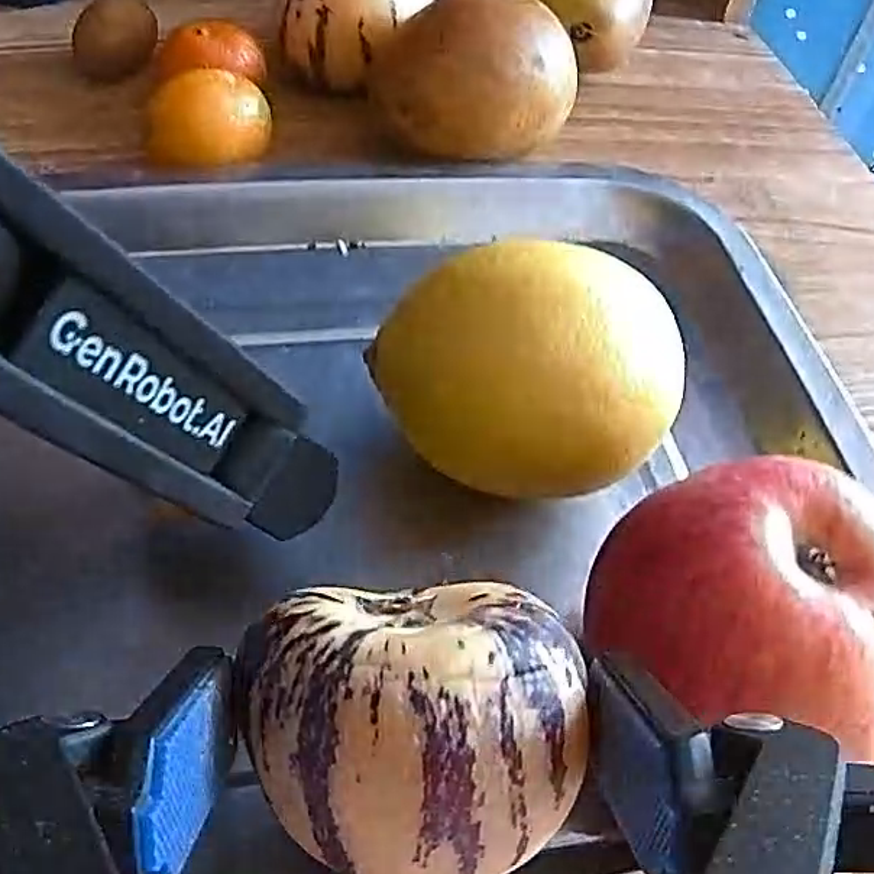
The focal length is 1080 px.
Q: To drag the kiwi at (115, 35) toward the centre of the photo, which way should it be pulled, right or left?
A: right
Q: If a level laser beam moves upward across the image from its bottom, which of the yellow-green fruit at (525, 368) or the kiwi does it cross first?
A: the yellow-green fruit
Q: If this photo were rotated 180 degrees, which side of the kiwi would the yellow-green fruit at (525, 368) be on: left or right?
A: left
Q: Would it be correct to say the yellow-green fruit at (525, 368) sits farther from the lens than the purple-striped melon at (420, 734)?
A: yes
Q: If you set aside whichever of the yellow-green fruit at (525, 368) and the kiwi is farther from the camera, is the yellow-green fruit at (525, 368) what remains?
A: yes
Q: Leaving out the nearer of the purple-striped melon and the kiwi to the camera, is the kiwi the one left?
A: yes
